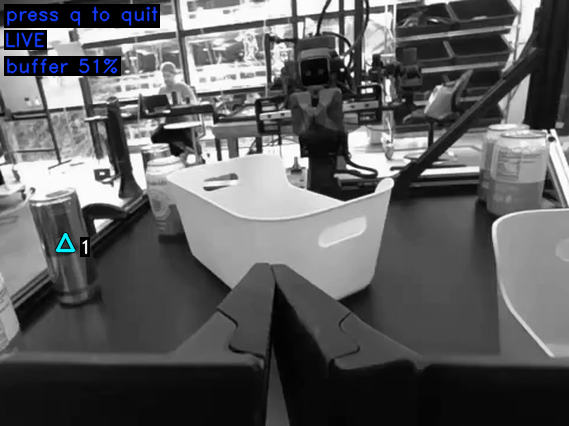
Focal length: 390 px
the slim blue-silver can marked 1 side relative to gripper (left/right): left
